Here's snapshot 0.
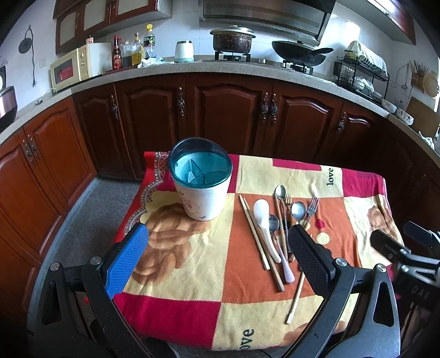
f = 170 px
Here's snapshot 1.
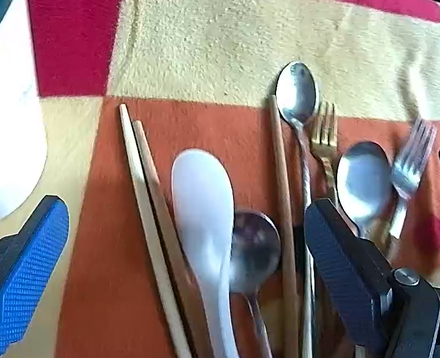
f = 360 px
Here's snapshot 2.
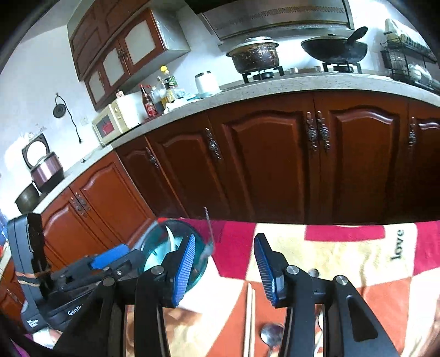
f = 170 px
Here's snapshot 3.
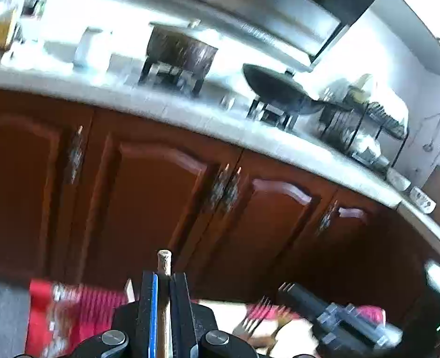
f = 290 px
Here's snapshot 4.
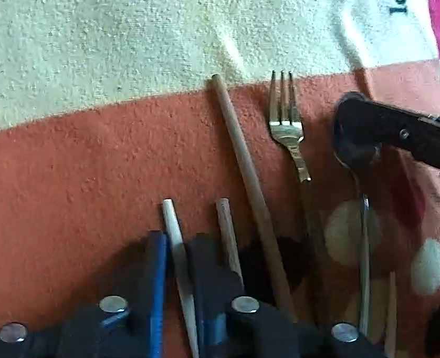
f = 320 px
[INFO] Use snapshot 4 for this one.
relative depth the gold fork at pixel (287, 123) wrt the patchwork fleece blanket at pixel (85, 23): 33 mm.
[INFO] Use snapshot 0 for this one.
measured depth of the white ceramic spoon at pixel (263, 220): 343 mm.
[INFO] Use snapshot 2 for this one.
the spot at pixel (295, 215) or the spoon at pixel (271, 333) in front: The spoon at pixel (271, 333).
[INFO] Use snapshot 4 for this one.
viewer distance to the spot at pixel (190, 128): 147 mm.
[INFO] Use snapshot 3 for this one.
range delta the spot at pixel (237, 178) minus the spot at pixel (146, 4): -182 mm.
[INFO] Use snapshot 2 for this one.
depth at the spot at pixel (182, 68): 1004 mm.
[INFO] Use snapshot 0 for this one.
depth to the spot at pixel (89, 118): 810 mm.
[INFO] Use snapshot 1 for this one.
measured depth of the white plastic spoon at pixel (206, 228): 162 mm.
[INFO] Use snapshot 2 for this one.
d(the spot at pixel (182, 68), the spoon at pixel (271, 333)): 1479 mm.
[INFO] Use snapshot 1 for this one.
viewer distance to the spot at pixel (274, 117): 223 mm.
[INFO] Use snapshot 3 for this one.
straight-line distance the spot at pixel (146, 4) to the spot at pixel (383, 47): 1271 mm.
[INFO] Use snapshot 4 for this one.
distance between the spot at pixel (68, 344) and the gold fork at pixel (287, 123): 138 mm.
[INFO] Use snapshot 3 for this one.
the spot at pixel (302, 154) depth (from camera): 835 mm.
